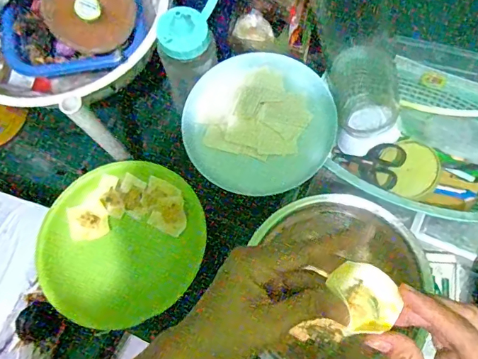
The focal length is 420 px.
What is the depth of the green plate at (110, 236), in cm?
53.7
